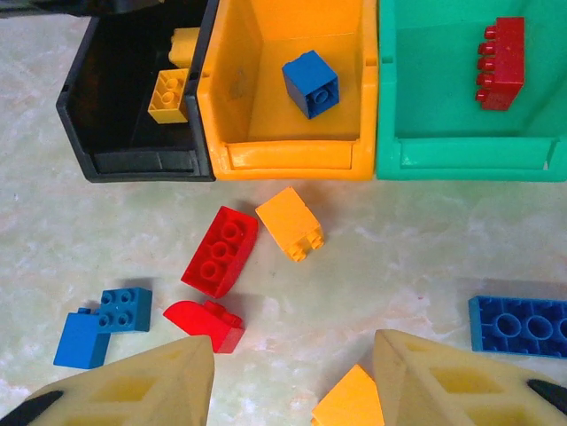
The gripper's remaining advance to be level with the small yellow-orange plastic brick near 350,404 is 6.1 centimetres.
In the photo, the small yellow-orange plastic brick near 350,404 is found to the right of the gripper.
From the end effector fingertips to the flat blue brick near 518,327 it is 17.3 centimetres.
